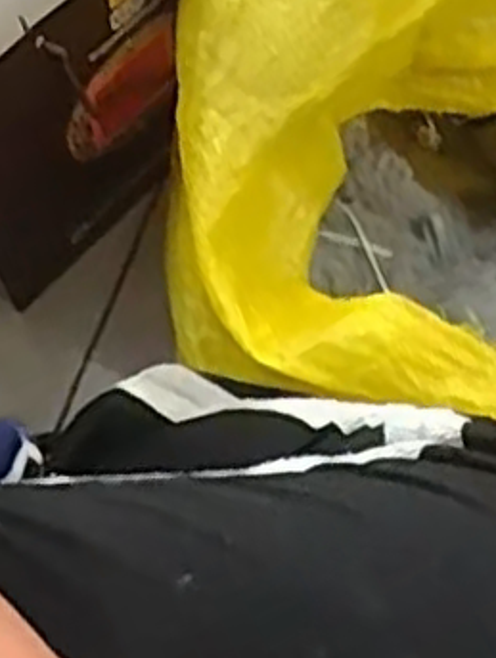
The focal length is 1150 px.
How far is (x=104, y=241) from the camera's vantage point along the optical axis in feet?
2.718

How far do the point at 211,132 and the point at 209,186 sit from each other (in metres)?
0.029

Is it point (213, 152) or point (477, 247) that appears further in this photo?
point (477, 247)

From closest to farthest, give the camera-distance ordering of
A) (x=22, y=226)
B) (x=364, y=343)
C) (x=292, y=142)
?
(x=364, y=343) < (x=292, y=142) < (x=22, y=226)

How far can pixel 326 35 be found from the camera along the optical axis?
57.5cm

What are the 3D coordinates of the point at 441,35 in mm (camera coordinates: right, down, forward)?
(118, -179, 689)

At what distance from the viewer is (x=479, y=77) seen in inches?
27.50

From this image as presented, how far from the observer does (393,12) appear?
0.595 meters

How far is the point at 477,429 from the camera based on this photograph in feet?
1.469

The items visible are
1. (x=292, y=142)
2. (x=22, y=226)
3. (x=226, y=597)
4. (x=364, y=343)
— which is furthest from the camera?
(x=22, y=226)

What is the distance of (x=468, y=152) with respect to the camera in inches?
33.40

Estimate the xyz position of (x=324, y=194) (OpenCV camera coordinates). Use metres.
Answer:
(0.044, -0.078, 0.658)

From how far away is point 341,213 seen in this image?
0.712 meters

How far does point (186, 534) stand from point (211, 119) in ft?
0.825

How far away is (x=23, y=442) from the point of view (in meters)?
0.517

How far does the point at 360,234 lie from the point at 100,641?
400 mm

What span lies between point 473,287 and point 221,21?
0.242 metres

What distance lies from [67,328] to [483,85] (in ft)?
1.107

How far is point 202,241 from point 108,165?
228 mm

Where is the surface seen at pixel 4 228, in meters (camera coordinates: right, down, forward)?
(-0.157, -0.065, 0.737)

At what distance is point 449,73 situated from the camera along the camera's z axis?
27.65 inches

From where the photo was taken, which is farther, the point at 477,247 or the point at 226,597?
the point at 477,247
